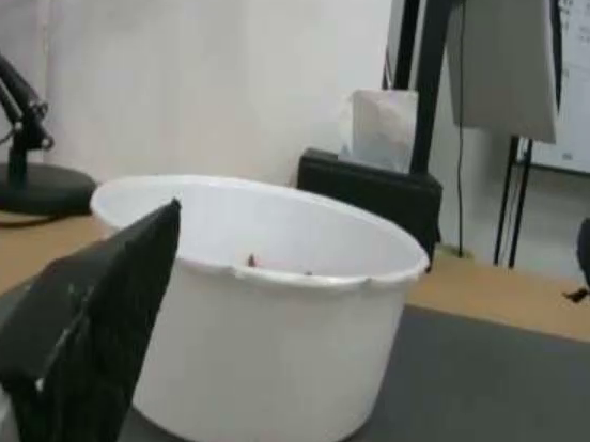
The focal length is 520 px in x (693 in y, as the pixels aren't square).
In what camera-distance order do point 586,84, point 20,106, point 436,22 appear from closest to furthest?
point 20,106 → point 436,22 → point 586,84

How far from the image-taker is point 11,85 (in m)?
0.69

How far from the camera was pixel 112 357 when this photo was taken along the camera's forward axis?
10.0cm

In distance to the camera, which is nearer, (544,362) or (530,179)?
(544,362)

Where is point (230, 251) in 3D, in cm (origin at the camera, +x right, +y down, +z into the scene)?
(-5.7, 2.0, 47.6)

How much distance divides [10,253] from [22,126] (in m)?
0.21

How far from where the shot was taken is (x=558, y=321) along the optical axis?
61.1 cm

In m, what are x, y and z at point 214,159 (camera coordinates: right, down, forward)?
(-0.128, -0.075, 0.857)

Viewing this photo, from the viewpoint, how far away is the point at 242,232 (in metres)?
0.48

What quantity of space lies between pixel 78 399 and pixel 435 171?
2.93 m

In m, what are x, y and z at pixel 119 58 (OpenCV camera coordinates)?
(-0.278, -0.196, 0.859)

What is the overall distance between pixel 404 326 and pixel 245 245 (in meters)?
0.17

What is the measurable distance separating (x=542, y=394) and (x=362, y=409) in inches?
7.74

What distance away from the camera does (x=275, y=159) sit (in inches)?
33.32

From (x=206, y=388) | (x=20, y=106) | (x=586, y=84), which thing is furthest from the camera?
(x=586, y=84)

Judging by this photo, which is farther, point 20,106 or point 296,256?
point 20,106

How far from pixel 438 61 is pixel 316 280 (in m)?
0.73

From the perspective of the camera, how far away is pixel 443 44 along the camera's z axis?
2.989ft

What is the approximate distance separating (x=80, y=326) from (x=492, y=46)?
1955 millimetres

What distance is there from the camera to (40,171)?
0.75 metres

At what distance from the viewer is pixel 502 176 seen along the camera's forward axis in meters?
2.86

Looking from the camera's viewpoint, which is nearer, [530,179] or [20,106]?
[20,106]

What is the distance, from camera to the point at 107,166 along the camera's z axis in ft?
2.89
